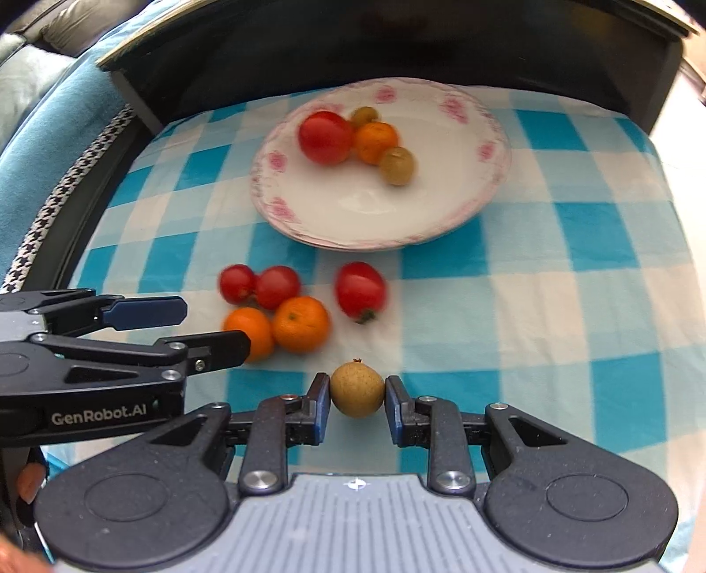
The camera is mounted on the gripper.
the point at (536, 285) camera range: 17.3 centimetres
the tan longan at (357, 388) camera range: 12.9 centimetres
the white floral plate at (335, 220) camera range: 21.3 centimetres
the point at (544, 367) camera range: 15.5 centimetres
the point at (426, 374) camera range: 17.2 centimetres
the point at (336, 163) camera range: 22.5 centimetres
